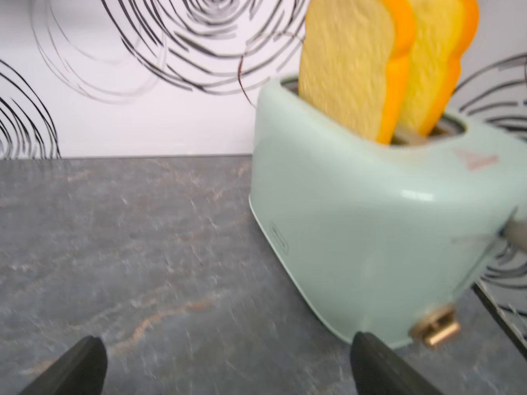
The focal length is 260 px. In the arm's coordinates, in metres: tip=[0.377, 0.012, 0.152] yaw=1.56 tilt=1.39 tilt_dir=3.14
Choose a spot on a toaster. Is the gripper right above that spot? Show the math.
Toaster: at (380, 214)
Where the gripper would land: below the image
Gap right in the image ≈ 0.088 m
Gap up in the image ≈ 0.072 m
Image right, in the arm's axes = (cos(yaw), sin(yaw)) = (cos(1.56), sin(1.56)) = (0.011, 1.000)
Image up, in the arm's axes = (-sin(yaw), cos(yaw)) = (-1.000, 0.011)
Move = gap right × image right + gap up × image up = 0.088 × (0.011, 1.000) + 0.072 × (-1.000, 0.011) = (-0.071, 0.089) m
Goal = tip + move = (0.377, 0.012) + (-0.071, 0.089) = (0.306, 0.101) m
Length of the move = √((-0.071)² + 0.089²) = 0.114 m
Lined up (within 0.02 m)? 0.114 ≥ 0.02, so no
